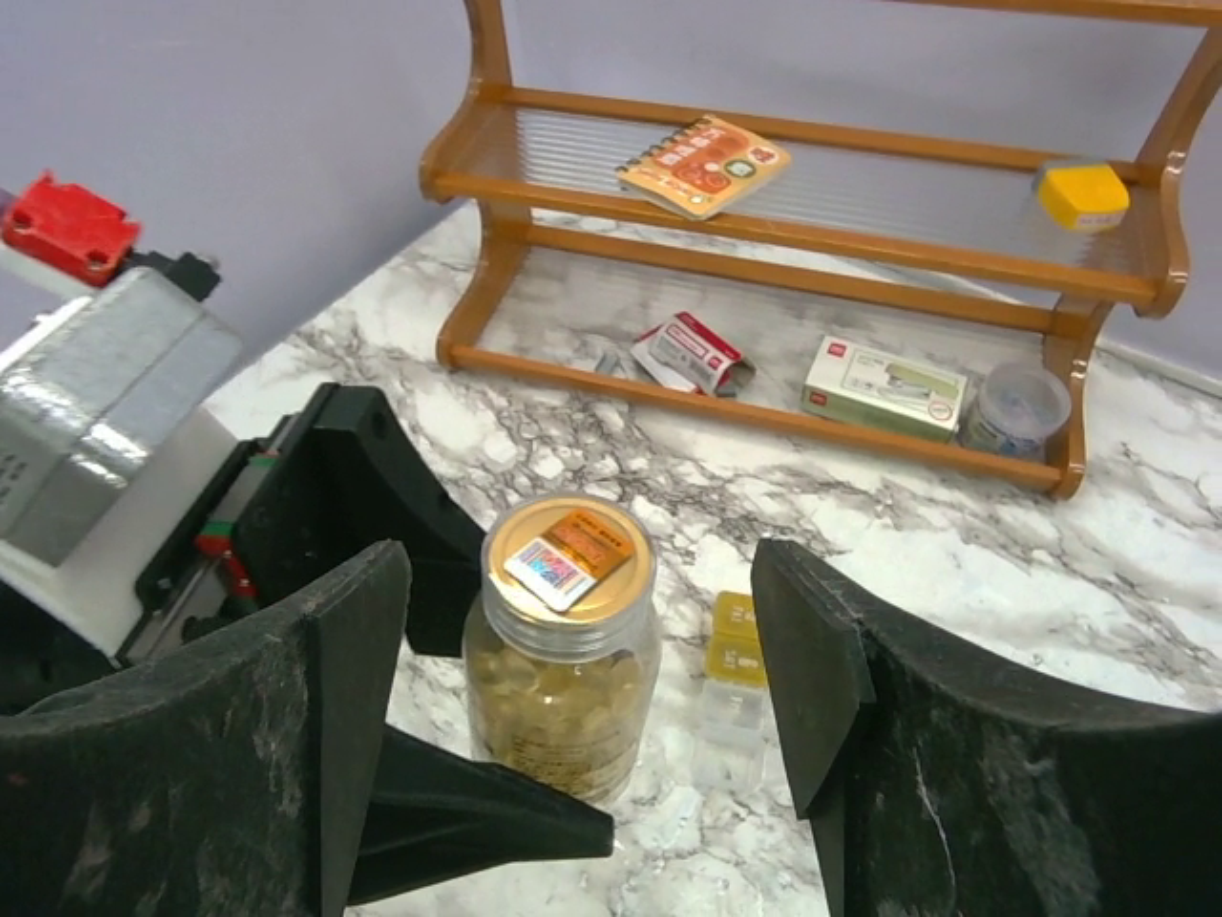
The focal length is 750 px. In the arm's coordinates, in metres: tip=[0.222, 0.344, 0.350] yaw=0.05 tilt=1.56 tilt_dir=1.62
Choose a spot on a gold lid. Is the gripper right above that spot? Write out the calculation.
Gold lid: pixel (631, 581)
Going straight down, the gripper lands at: (586, 592)
Error right in the image ≈ 0.009 m
Error up in the image ≈ 0.004 m
Image right, in the arm's axes = (cos(yaw), sin(yaw)) = (cos(0.05), sin(0.05)) = (0.999, 0.050)
Image up, in the arm's axes = (-sin(yaw), cos(yaw)) = (-0.050, 0.999)
Move = error right * image right + error up * image up = 0.009 * (0.999, 0.050) + 0.004 * (-0.050, 0.999) = (0.009, 0.004) m
Goal = tip + move = (0.222, 0.344) + (0.009, 0.004) = (0.231, 0.348) m
Distance to move = sqrt(0.009^2 + 0.004^2) = 0.010 m
Lined up (within 0.02 m)? 0.010 < 0.02, so yes
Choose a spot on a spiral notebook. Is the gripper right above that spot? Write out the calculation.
Spiral notebook: pixel (711, 163)
Going straight down, the gripper lands at: (586, 592)
Error right in the image ≈ 0.071 m
Error up in the image ≈ 0.404 m
Image right, in the arm's axes = (cos(yaw), sin(yaw)) = (cos(0.05), sin(0.05)) = (0.999, 0.050)
Image up, in the arm's axes = (-sin(yaw), cos(yaw)) = (-0.050, 0.999)
Move = error right * image right + error up * image up = 0.071 * (0.999, 0.050) + 0.404 * (-0.050, 0.999) = (0.051, 0.407) m
Goal = tip + move = (0.222, 0.344) + (0.051, 0.407) = (0.273, 0.751) m
Distance to move = sqrt(0.051^2 + 0.407^2) = 0.410 m
Lined up (within 0.02 m)? 0.410 >= 0.02, so no
